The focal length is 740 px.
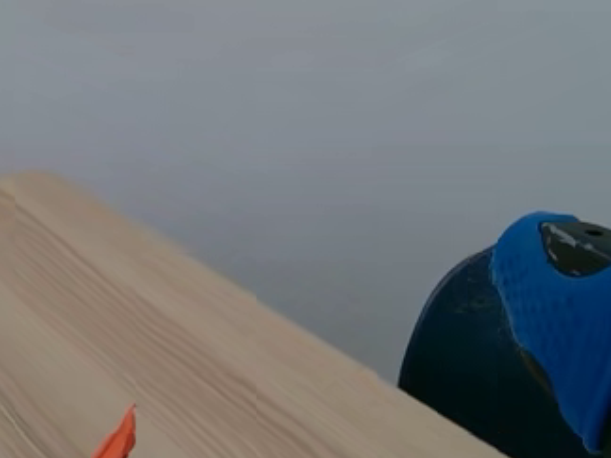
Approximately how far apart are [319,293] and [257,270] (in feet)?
0.350

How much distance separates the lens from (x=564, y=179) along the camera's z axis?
42.38 inches

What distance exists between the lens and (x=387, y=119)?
103.7cm

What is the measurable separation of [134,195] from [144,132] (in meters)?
0.105

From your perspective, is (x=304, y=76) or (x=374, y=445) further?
(x=304, y=76)

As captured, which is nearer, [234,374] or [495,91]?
[234,374]

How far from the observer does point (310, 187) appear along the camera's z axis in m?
1.094

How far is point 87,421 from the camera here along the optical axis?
0.507 metres

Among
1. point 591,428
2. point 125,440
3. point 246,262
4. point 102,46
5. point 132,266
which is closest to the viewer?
point 591,428

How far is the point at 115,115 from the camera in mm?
1031

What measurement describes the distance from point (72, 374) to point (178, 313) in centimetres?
10.5

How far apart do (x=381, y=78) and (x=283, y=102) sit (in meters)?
0.138

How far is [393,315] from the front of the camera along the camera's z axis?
1203 mm

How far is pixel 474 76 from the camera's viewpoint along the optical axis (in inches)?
39.62

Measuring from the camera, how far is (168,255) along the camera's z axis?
69.9 centimetres

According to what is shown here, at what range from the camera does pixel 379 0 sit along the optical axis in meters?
0.956

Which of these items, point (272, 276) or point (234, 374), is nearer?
point (234, 374)

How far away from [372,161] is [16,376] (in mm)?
645

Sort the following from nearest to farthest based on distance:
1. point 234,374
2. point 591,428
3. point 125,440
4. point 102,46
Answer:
point 591,428 < point 125,440 < point 234,374 < point 102,46

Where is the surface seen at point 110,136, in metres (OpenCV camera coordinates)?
(-0.281, -0.133, 1.049)

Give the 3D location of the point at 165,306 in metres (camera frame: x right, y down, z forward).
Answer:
(-0.121, 0.066, 0.628)

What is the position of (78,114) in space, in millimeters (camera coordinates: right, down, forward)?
(-323, -163, 1030)

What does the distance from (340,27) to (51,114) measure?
1.383 ft
